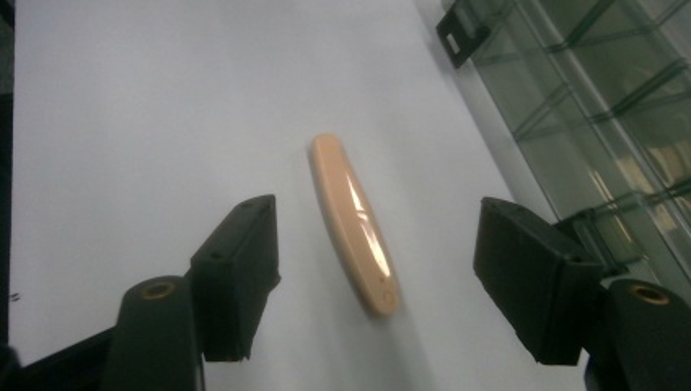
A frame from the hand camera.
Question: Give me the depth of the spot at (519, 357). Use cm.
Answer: The camera sees the spot at (519, 357) at a depth of 13.9 cm.

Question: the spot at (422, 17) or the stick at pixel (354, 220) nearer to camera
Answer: Of the spot at (422, 17) and the stick at pixel (354, 220), the lower depth value goes to the stick at pixel (354, 220).

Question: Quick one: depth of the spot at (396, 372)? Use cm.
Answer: By my estimate, the spot at (396, 372) is 13.2 cm from the camera.

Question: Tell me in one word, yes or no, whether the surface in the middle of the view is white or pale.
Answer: Yes

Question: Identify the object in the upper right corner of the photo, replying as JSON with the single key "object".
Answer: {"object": "clear plastic case with compartments"}

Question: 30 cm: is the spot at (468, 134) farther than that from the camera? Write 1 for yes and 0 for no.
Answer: 0

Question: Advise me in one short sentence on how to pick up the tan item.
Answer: Grip it gently across its narrow width near the middle, since its glossy surface may slip.

